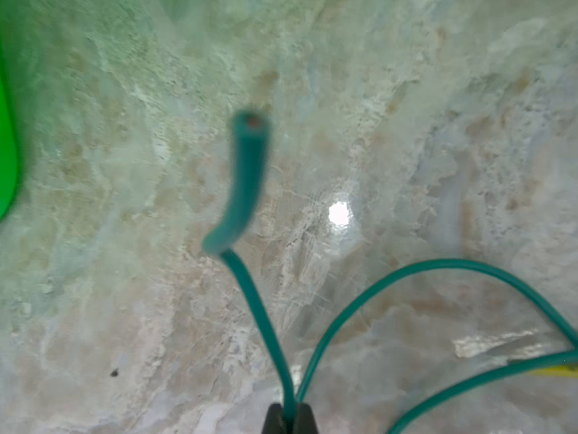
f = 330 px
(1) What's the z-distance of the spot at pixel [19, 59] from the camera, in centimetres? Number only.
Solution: 18.0
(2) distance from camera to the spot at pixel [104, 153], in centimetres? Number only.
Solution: 16.3
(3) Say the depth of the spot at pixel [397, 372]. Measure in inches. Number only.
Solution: 4.7
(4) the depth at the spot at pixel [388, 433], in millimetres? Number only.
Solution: 118
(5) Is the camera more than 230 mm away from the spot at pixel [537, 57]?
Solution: No.
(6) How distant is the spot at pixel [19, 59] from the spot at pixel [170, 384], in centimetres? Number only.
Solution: 17.5
